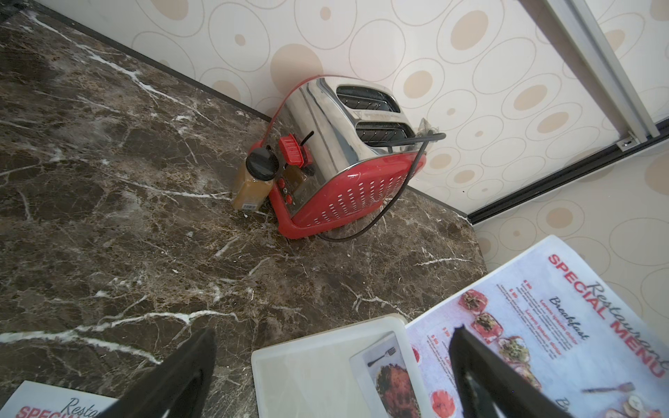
Horizontal and vertical move so the jaws point at the toaster @ 338,137? Tell me briefly. 9 mm right and 28 mm up, then it's aligned.
Please estimate the fingertips' distance from the menu @ 544,312. Answer in a sentence. It measures 178 mm.
Lateral shift needed to align the end effector with the small bottle @ 256,173? Tell me briefly. About 99 mm left.
